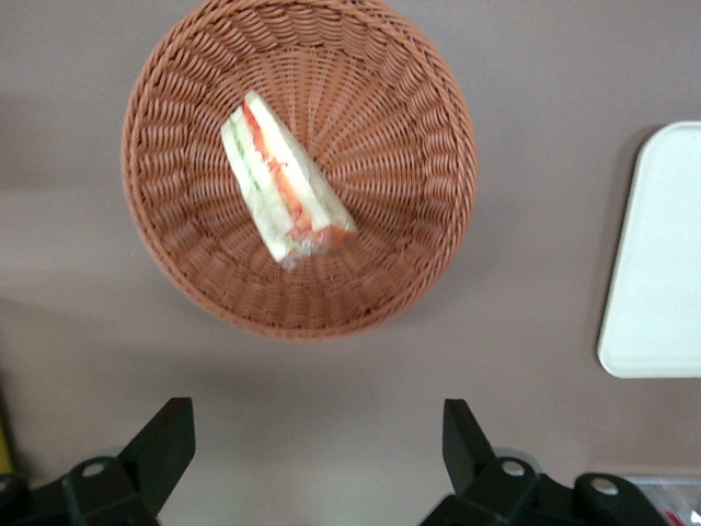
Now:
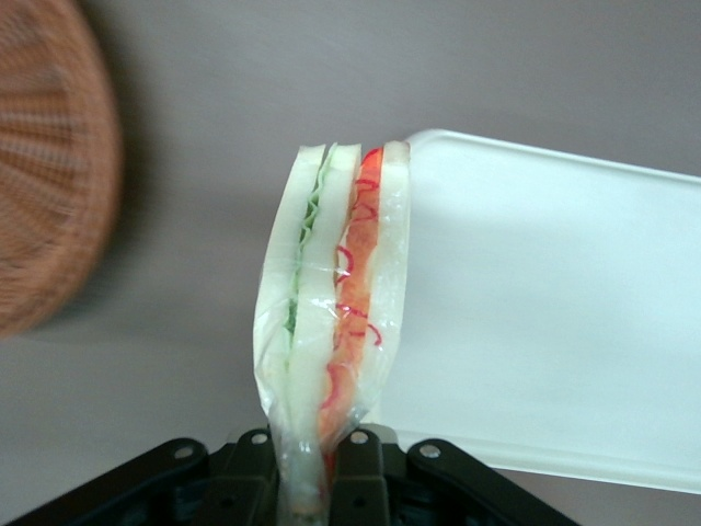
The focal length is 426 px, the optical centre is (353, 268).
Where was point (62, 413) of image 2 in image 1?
[379, 382]
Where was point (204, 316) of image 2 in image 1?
[491, 289]
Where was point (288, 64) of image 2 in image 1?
[561, 91]
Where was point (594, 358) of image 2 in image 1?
out of view
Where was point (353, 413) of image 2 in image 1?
moved
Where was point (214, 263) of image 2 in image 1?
[501, 247]
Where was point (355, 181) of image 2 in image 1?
out of view
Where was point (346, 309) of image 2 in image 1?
out of view
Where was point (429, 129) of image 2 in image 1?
[667, 120]
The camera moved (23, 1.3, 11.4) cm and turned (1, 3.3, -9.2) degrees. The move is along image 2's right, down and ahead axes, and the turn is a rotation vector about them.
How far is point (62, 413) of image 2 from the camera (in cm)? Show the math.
Match in image 1: (379, 382)
Lens distortion: small
Corrected for the turn = (379, 382) rotated by (-1, -3.3, 9.2) degrees = (335, 391)
Shift in x = 335 - 62 = 273 px
Pixels from centre = 335 - 353 = -18 px
Depth = (focal length * move right - pixels from centre * move ahead) / shift = (426 * 23 - (-18) * 11.4) / 273 = (9798 - (-205.2)) / 273 = 10003.2 / 273 = 36.6 cm
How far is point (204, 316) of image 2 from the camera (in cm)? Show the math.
Match in image 1: (491, 289)
Lens distortion: small
Corrected for the turn = (491, 289) rotated by (-1, -3.3, 9.2) degrees = (459, 316)
Shift in x = 459 - 204 = 255 px
Pixels from centre = 459 - 353 = 106 px
Depth = (focal length * move right - pixels from centre * move ahead) / shift = (426 * 23 - 106 * 11.4) / 255 = (9798 - 1208.4) / 255 = 8589.6 / 255 = 33.7 cm
